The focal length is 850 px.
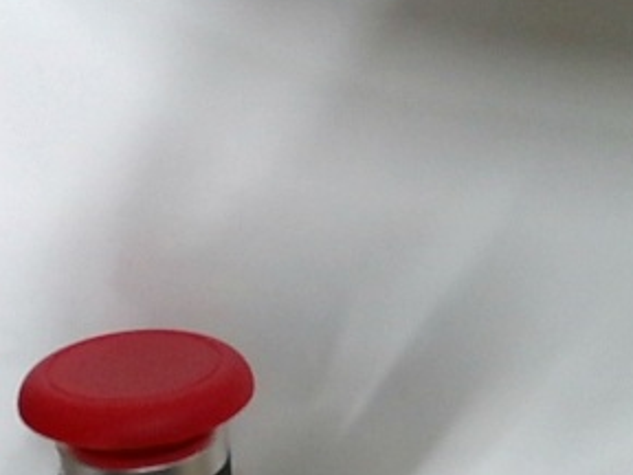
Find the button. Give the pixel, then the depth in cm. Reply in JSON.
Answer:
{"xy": [135, 390], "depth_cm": 13.1}

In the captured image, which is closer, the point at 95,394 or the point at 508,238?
the point at 95,394

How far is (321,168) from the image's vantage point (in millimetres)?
173

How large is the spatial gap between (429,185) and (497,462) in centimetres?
6.8

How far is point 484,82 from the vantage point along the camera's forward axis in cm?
17.6

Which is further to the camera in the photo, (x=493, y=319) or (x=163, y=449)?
(x=493, y=319)

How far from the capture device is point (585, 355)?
0.633 feet

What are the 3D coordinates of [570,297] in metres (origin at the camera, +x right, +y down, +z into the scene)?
(0.054, 0.013, 0.189)

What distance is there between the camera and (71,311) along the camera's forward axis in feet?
0.543

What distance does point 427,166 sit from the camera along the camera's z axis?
177 millimetres

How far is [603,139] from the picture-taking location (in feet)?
0.596

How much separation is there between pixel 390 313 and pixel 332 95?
1.85 inches

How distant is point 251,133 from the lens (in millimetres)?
168

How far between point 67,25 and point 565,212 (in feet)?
0.349

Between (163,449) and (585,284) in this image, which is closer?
(163,449)

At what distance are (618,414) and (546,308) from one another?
0.032m

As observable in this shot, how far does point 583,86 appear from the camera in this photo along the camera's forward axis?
0.178 metres

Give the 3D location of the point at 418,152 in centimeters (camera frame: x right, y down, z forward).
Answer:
(2.0, -1.7, 17.6)
